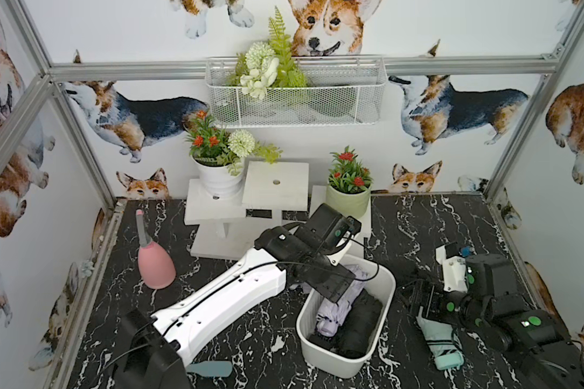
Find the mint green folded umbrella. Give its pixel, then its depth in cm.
(440, 338), 90.1 cm
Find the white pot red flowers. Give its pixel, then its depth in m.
(217, 160), 0.905 m
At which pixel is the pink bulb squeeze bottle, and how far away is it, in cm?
(157, 270), 99.8 cm
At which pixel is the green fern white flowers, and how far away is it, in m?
(264, 65), 0.807 m
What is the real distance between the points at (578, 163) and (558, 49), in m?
0.267
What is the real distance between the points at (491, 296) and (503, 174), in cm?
74.4
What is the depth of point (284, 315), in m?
0.986
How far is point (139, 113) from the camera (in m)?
1.046
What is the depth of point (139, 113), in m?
1.044
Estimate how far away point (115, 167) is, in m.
1.181
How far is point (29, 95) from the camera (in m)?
0.876
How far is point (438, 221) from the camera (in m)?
1.182
